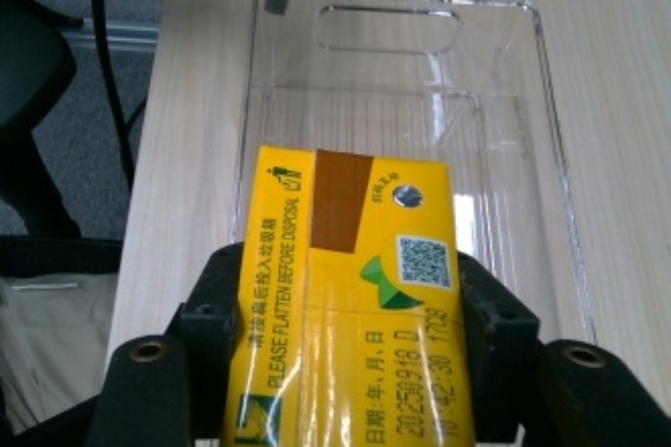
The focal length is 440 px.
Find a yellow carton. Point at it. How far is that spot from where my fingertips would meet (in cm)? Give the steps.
Where the fingertips would meet: at (329, 269), depth ≈ 11.2 cm
Yellow carton: at (350, 409), depth ≈ 7.2 cm
Forward = object depth − fingertip depth = 7.2 − 11.2 = -4.0 cm
Right of the fingertips ≈ 0.0 cm
Down from the fingertips ≈ 2.0 cm
Straight-line distance = √(forward² + right² + down²) = √((-4.0)² + 0.0² + 2.0²) = 4.5 cm
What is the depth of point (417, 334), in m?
0.08
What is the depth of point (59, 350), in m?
0.33
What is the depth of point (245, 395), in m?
0.07
